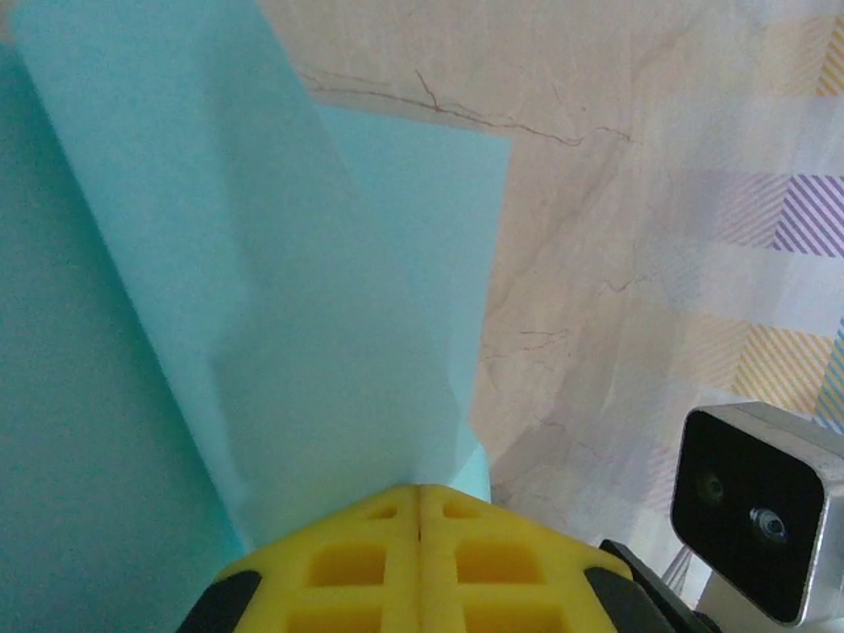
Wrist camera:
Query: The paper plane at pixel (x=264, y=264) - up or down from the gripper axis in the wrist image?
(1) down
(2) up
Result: (2) up
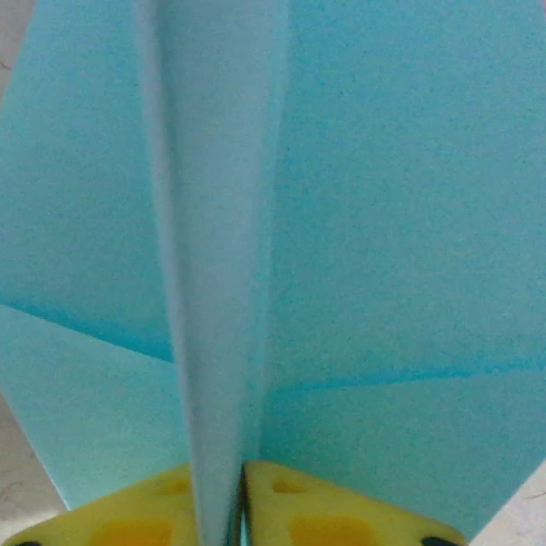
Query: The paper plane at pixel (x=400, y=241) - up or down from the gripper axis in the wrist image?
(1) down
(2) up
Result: (2) up
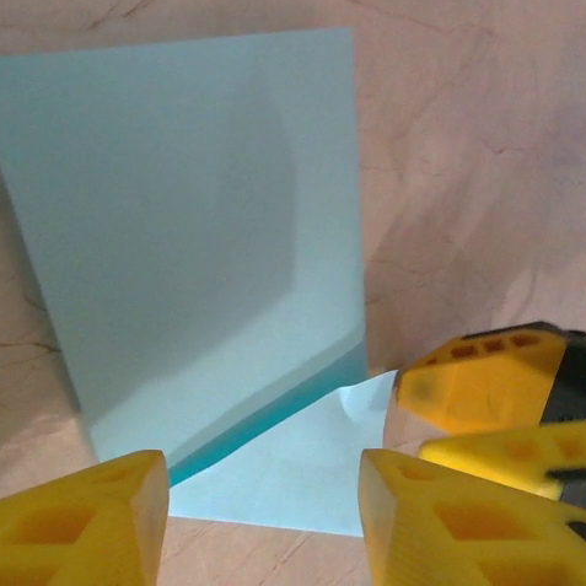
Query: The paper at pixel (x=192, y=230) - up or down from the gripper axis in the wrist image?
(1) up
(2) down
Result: (1) up
